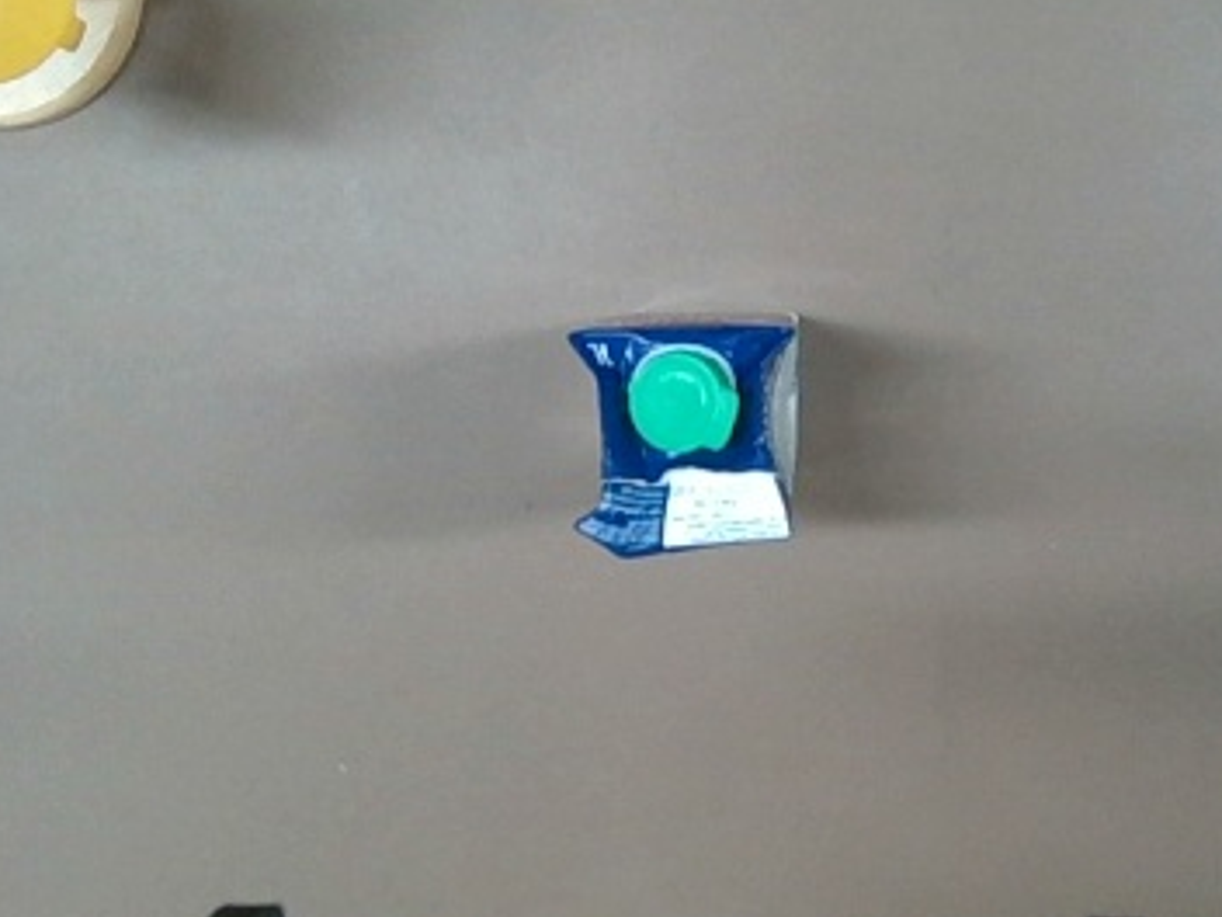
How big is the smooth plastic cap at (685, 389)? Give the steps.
Physical span ~ 3.3 cm
Edge pixels: (685, 345), (685, 453)
Span in the image = 453 - 345 = 108 px
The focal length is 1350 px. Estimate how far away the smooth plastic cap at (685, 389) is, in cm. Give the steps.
Distance = focal length * physical span / span in the image = 1350 * 3.3 / 108 = 41.2 cm
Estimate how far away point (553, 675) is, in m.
0.630
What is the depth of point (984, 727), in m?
0.632
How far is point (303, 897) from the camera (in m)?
0.646
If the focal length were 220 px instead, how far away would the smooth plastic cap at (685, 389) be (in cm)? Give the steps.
Distance = focal length * physical span / span in the image = 220 * 3.3 / 108 = 6.7 cm
